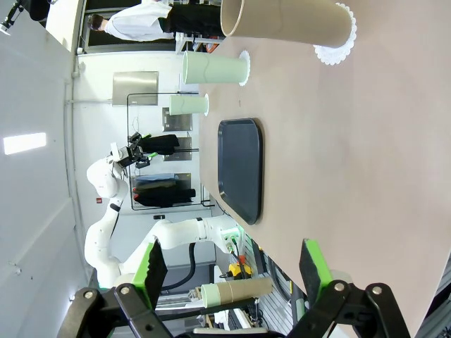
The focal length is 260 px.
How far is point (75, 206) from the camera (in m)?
3.968
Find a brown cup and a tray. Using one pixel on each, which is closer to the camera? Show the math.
Brown cup: at (289, 21), depth ≈ 24.4 cm
Tray: at (241, 170), depth ≈ 70.3 cm
Depths: 24.4 < 70.3
Closer: brown cup
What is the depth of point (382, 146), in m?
0.256
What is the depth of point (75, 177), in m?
3.992
